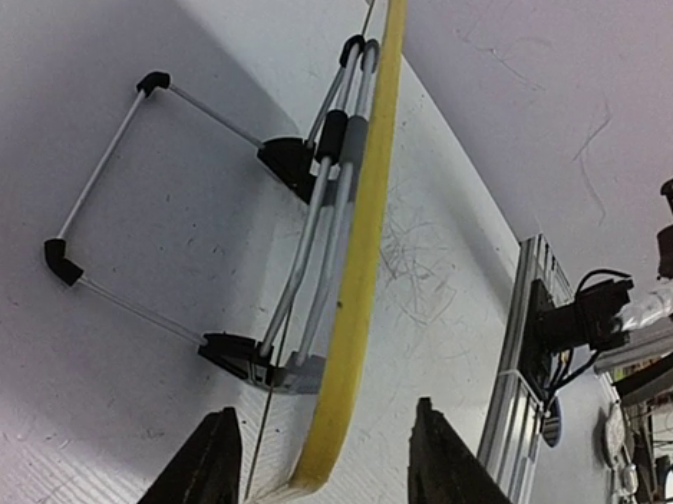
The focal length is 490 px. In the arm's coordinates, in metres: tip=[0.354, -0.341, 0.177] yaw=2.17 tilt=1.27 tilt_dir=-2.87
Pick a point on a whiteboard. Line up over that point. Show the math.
Whiteboard: pixel (363, 250)
Spot straight below the gripper: (73, 450)
Offset right in the picture ≈ -0.019 m (measured parallel to the ground, though from here the point appears right of the landing spot)
Offset up in the picture ≈ 0.026 m
Picture right, in the arm's axes = (cos(yaw), sin(yaw)) = (cos(2.17), sin(2.17)) = (-0.564, 0.826)
Picture up, in the arm's axes = (-sin(yaw), cos(yaw)) = (-0.826, -0.564)
Move = offset right * picture right + offset up * picture up = -0.019 * (-0.564, 0.826) + 0.026 * (-0.826, -0.564) = (-0.011, -0.030) m
Goal = tip + move = (0.354, -0.341) + (-0.011, -0.030) = (0.343, -0.371) m
Length of the move = sqrt((-0.011)^2 + (-0.030)^2) = 0.032 m
Lined up to begin with (within 0.02 m)? 0.032 >= 0.02, so no
